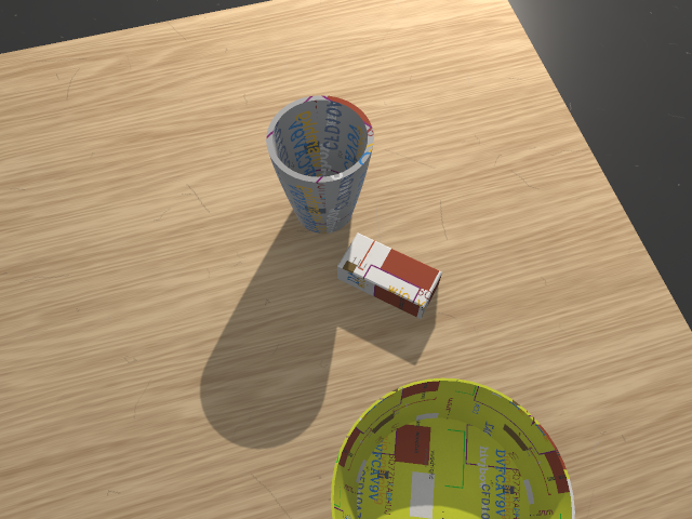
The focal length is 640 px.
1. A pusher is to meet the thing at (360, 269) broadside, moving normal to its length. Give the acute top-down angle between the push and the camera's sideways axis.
Around 62°.
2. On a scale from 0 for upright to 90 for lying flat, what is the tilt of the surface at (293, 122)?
Around 6°.
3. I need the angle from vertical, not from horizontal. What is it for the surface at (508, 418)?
Around 19°.
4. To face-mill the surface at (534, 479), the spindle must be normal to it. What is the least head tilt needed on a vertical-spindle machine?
Around 69°.
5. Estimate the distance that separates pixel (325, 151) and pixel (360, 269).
Around 7.7cm.
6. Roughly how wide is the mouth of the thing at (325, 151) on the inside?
Around 5.1cm.
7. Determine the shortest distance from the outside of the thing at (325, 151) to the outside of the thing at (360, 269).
Around 1.3cm.
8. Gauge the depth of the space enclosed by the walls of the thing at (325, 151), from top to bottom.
Around 6.9cm.
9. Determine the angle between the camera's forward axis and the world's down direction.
Around 27°.
